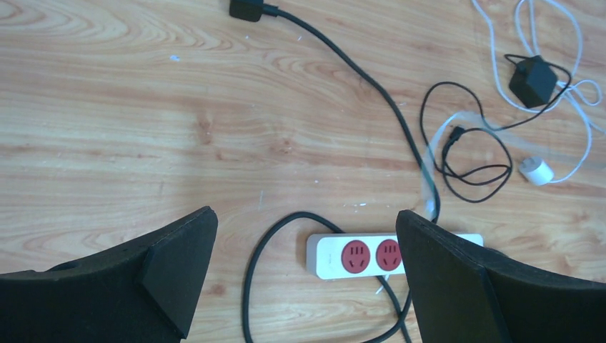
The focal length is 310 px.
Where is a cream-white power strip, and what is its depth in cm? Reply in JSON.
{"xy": [348, 255], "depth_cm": 34.2}
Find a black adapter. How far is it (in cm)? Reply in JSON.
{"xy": [533, 81], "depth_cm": 48.9}
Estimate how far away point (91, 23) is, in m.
0.294
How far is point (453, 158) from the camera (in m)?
0.455
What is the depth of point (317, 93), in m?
0.380
